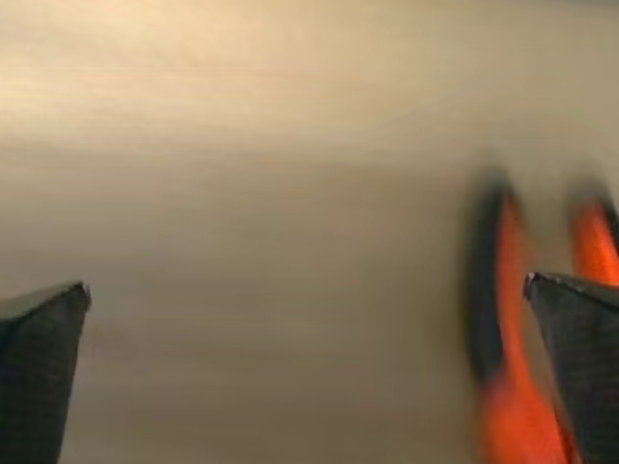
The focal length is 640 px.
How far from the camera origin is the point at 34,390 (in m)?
0.08

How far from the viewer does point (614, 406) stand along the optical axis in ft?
0.28

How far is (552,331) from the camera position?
10.3 centimetres

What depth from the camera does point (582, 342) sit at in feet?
0.30
